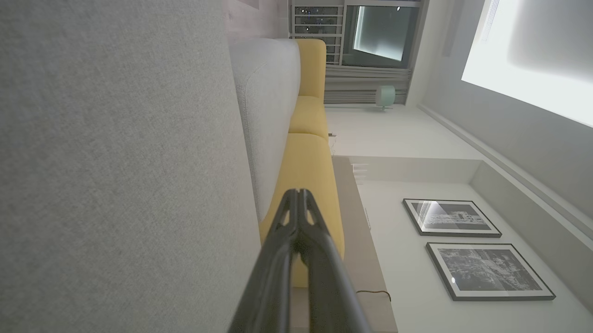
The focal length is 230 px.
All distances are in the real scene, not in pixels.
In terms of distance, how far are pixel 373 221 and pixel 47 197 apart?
1.847 m

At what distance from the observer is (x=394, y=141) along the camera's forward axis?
245.4 centimetres

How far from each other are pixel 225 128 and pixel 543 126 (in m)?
2.565

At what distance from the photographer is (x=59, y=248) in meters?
0.114

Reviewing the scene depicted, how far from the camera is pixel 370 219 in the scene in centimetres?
178.9

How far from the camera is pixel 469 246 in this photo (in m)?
1.520

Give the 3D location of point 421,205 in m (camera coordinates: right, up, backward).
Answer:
(1.073, -0.253, -1.919)

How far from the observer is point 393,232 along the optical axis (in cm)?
167.4

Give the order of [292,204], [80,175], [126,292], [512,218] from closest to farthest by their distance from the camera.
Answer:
[292,204]
[80,175]
[126,292]
[512,218]

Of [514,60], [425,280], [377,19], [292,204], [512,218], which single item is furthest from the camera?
[377,19]

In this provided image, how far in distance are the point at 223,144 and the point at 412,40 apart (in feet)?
13.772

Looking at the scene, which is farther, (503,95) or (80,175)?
(503,95)

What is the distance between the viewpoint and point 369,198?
6.654 feet

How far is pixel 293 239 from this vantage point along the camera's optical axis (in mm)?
75

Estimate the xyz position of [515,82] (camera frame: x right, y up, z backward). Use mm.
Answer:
(2047, 874, -2009)

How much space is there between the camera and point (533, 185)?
1643 millimetres

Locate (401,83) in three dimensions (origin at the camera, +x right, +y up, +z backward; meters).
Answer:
(1.702, 1.503, -3.631)

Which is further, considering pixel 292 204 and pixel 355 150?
pixel 355 150

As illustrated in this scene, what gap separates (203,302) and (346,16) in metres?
4.119

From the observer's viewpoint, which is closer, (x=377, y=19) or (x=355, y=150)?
(x=355, y=150)

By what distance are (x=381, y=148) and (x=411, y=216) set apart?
788 millimetres

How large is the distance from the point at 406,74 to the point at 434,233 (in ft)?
9.554

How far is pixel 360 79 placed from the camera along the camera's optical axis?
3.633 metres
